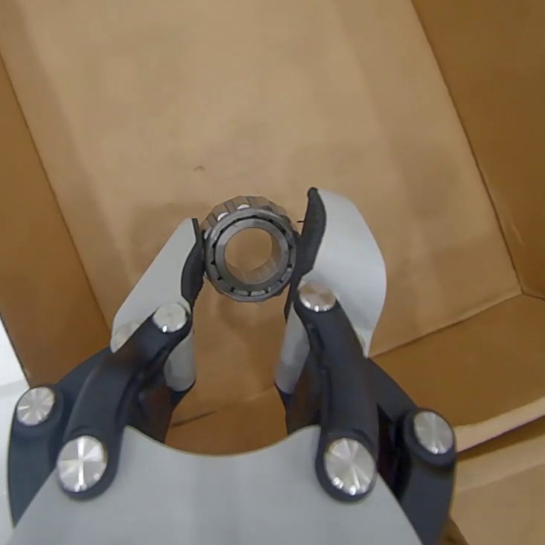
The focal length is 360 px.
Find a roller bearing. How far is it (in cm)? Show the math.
Pixel: (244, 215)
Opposite edges: (247, 196), (254, 302)
Span in pixels = √((254 - 247)² + (302 - 196)²) = 106 px
Actual span ≈ 3.7 cm
Depth = focal length × actual span / span in pixels = 360 × 3.7 / 106 = 12.6 cm
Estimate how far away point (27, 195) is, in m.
0.160
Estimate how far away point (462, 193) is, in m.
0.166
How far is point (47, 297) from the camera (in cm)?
14.7
